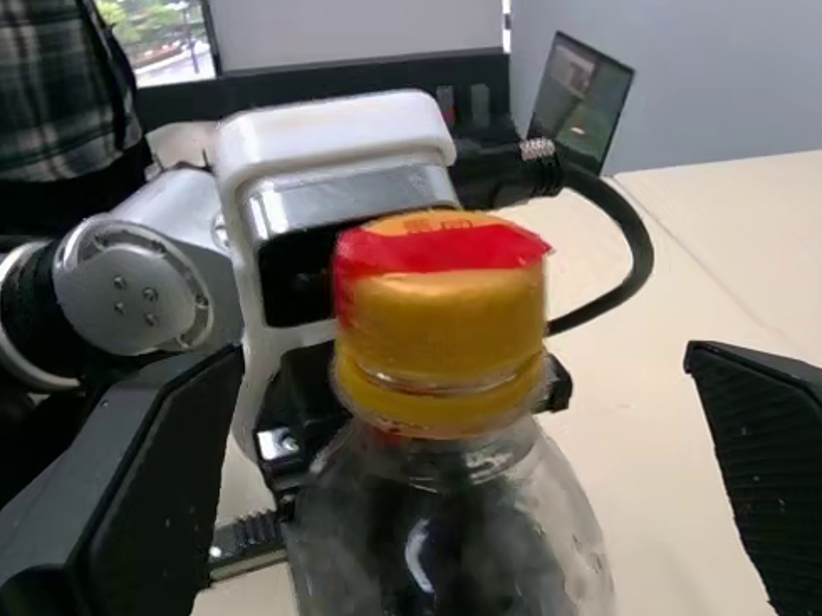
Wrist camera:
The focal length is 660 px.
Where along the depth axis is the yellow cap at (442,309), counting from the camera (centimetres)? 7.1
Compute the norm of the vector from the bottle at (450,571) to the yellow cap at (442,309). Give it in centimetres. 4.2
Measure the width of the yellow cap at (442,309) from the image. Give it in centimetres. 2.5
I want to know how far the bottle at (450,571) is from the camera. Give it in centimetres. 9.1
